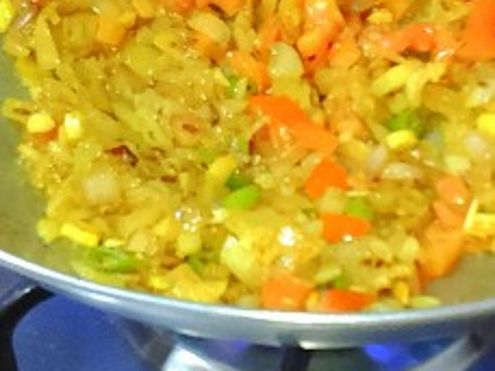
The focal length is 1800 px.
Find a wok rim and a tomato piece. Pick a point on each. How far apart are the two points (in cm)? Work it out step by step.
Wok rim: at (283, 322), depth ≈ 43.3 cm
Tomato piece: at (294, 122), depth ≈ 55.5 cm
Difference in the image plane ≈ 4.2 cm
Depth difference = 55.5 − 43.3 = 12.2 cm
Straight-line distance = √(difference in the image plane² + depth difference²) = √(4.2² + 12.2²) = 12.9 cm
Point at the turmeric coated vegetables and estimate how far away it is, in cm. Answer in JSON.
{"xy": [294, 100], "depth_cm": 56.3}
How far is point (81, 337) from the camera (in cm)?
52.1
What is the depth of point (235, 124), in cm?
55.9
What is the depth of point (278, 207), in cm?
52.7
